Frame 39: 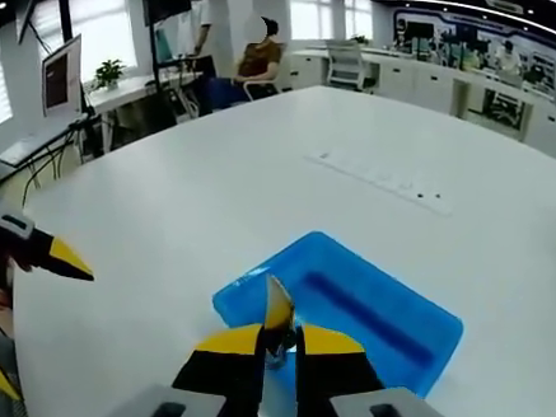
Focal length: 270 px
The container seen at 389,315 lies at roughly 21.2 cm from the camera.
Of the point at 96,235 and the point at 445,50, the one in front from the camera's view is the point at 96,235.
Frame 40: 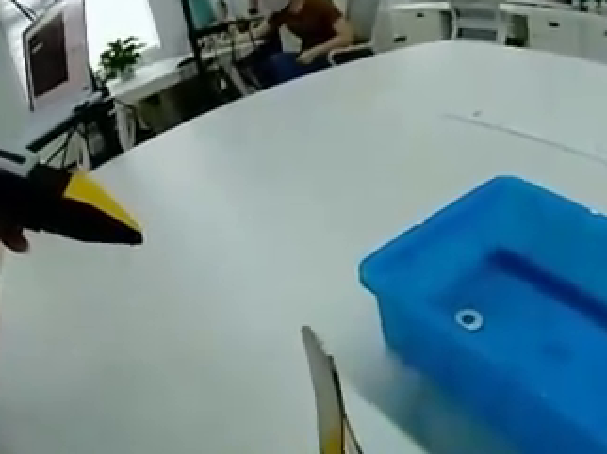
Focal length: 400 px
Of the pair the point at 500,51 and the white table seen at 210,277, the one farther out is the point at 500,51.
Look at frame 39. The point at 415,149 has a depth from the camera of 51.4 cm.
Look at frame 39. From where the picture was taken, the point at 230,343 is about 8.4 cm away.
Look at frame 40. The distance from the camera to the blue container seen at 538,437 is 11.5 cm.
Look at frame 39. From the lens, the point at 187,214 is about 38.1 cm away.
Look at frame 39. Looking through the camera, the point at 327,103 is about 80.6 cm away.
